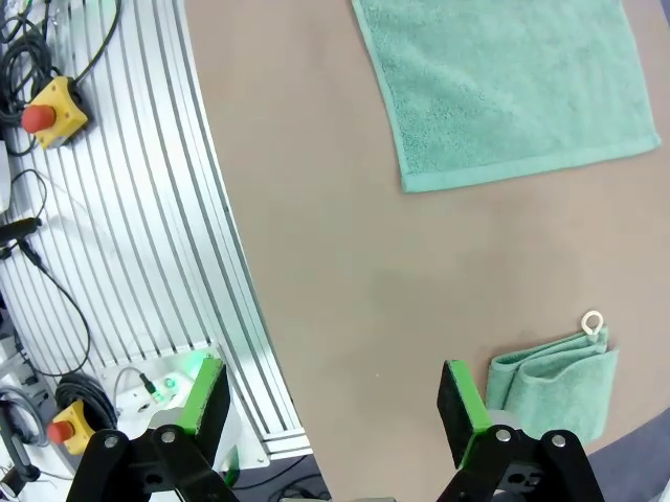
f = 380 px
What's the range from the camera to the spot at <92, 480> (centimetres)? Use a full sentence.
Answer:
The distance between the lens and the spot at <92, 480> is 6.9 cm.
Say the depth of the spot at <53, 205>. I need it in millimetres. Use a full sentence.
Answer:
The depth of the spot at <53, 205> is 470 mm.
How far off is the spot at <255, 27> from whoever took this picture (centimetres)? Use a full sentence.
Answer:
The spot at <255, 27> is at a depth of 29.9 cm.
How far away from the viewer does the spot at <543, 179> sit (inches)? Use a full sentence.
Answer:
The spot at <543, 179> sits 13.3 in from the camera.
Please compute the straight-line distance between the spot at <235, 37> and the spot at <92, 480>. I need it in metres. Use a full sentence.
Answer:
The vector from the spot at <235, 37> to the spot at <92, 480> has a length of 0.351 m.
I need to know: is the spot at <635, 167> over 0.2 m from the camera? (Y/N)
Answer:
Y
